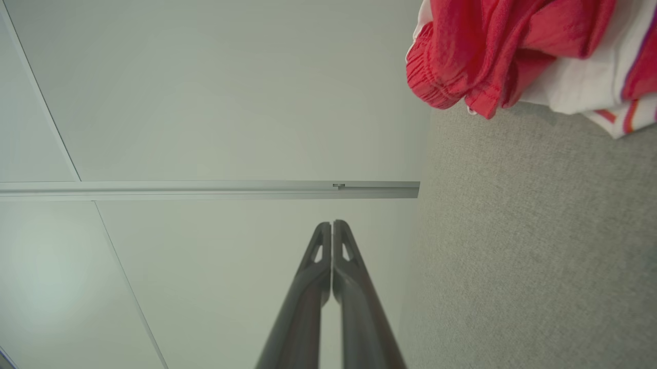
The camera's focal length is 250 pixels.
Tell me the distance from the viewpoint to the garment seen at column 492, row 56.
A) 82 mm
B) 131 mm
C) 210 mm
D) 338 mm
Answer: B) 131 mm
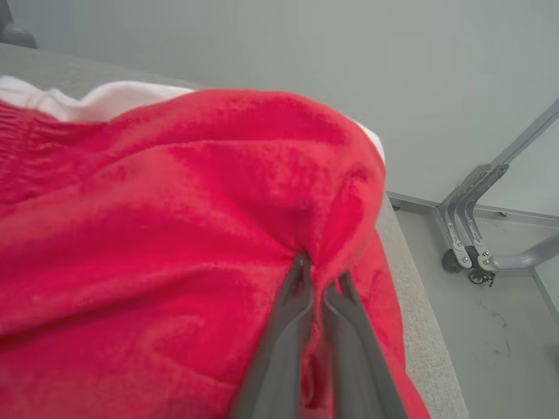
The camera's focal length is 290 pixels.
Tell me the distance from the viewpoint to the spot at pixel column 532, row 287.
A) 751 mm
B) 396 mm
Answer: A) 751 mm
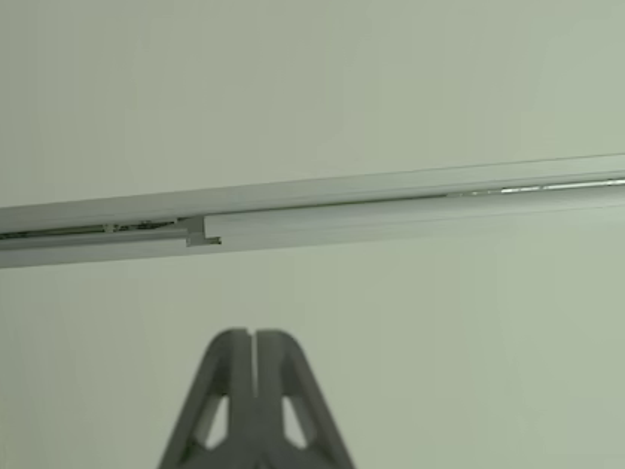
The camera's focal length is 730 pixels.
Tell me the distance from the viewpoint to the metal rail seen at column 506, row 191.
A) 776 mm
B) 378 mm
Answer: A) 776 mm
